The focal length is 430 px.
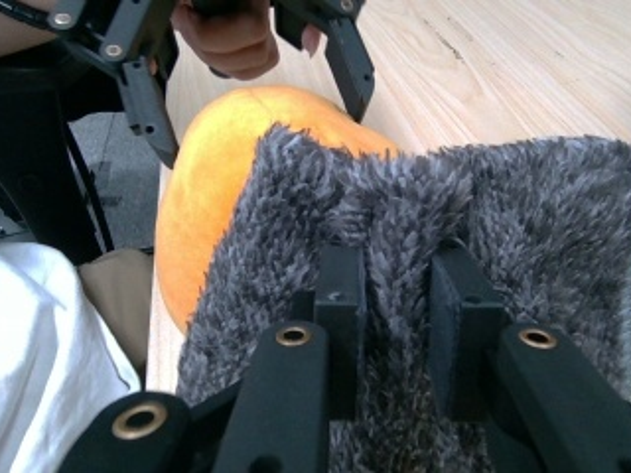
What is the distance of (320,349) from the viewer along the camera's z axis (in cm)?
6.6

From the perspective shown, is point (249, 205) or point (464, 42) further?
point (464, 42)

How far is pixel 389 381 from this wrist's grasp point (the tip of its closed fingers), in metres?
0.032

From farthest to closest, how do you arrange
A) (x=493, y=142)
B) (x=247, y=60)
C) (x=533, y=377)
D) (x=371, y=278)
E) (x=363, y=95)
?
(x=493, y=142), (x=247, y=60), (x=363, y=95), (x=371, y=278), (x=533, y=377)

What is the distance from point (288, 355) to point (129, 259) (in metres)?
0.347

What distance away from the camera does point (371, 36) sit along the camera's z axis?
0.422 meters

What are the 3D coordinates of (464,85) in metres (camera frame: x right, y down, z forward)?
(0.123, -0.125, 0.344)

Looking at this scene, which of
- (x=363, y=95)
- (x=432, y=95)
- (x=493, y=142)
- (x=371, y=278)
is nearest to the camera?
(x=371, y=278)

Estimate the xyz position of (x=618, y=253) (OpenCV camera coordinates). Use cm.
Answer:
(7.1, 0.4, 9.4)

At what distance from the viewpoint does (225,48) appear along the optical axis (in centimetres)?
22.6

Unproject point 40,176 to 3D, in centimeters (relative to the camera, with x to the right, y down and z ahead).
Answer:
(-28.5, -6.3, 46.4)

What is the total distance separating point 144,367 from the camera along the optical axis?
1.038 ft

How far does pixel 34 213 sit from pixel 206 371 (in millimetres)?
491

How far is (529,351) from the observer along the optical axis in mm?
64

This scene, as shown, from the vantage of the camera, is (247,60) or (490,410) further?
(247,60)

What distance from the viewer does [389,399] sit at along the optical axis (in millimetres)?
88

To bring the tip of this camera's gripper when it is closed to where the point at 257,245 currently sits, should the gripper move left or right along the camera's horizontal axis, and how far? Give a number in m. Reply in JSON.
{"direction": "left", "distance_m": 0.029}

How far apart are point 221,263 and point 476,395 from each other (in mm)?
59

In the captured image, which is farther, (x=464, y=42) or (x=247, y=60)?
(x=464, y=42)

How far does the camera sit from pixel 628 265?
0.311ft

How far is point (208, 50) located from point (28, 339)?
0.212 m

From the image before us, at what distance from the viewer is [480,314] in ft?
0.233

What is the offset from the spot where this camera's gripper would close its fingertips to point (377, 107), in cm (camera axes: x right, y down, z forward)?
(3.3, -11.2, 23.0)

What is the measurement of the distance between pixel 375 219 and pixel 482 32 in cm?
39.6

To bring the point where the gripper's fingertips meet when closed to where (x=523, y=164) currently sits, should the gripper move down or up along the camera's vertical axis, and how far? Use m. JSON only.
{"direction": "up", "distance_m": 0.025}

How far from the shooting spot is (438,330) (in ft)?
0.268

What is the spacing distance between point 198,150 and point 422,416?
0.382 ft
